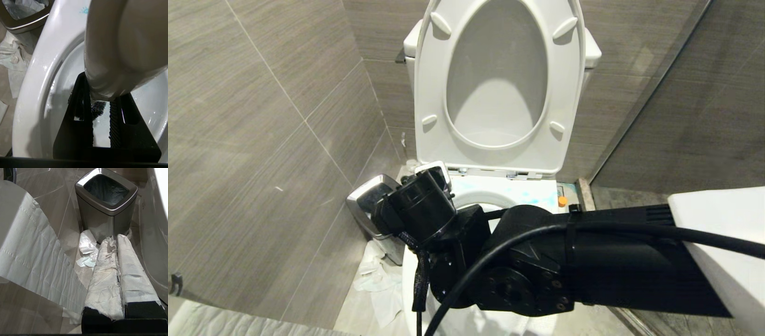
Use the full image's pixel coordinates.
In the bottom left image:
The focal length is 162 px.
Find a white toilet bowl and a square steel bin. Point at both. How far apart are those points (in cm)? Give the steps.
White toilet bowl: pixel (163, 239), depth ≈ 45.2 cm
Square steel bin: pixel (106, 205), depth ≈ 60.1 cm
Offset in the image plane ≈ 20.7 cm
Depth offset = 60.1 - 45.2 = 14.9 cm
Distance = √(offset in the image plane² + depth offset²) = √(20.7² + 14.9²) = 25.5 cm
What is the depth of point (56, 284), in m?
0.31
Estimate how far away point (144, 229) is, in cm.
87.2
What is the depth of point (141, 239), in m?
0.90
